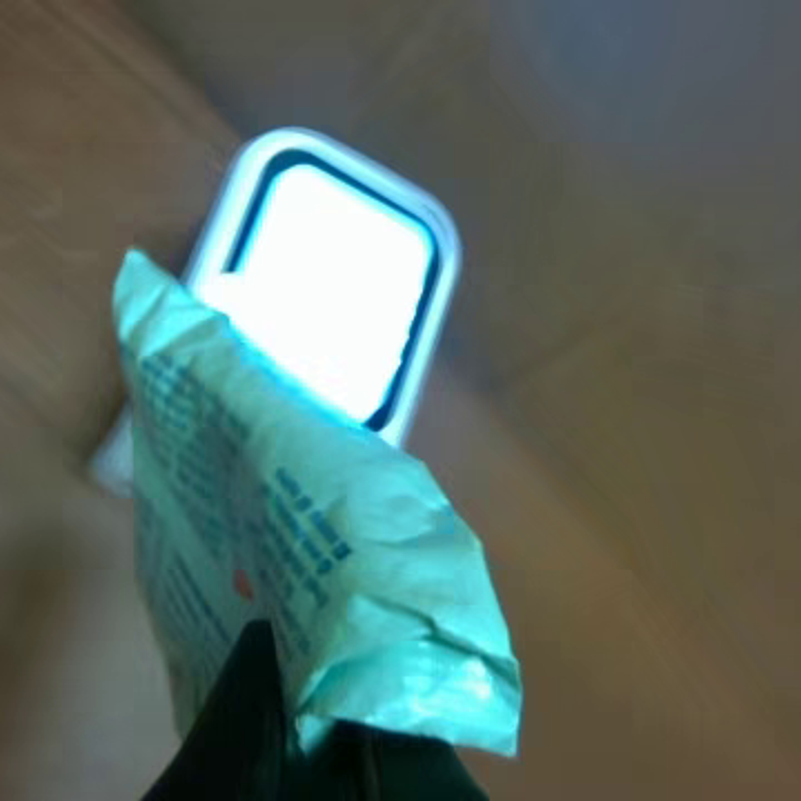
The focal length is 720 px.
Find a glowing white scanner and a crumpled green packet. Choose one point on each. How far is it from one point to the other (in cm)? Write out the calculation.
Glowing white scanner: pixel (330, 281), depth ≈ 23.9 cm
Crumpled green packet: pixel (301, 535), depth ≈ 8.4 cm
Offset across the image ≈ 5.4 cm
Depth offset = 23.9 - 8.4 = 15.5 cm
Distance = sqrt(offset across the image^2 + depth offset^2) = sqrt(5.4^2 + 15.5^2) = 16.4 cm
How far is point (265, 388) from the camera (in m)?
0.11
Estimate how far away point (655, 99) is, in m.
0.24
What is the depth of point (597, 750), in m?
0.33
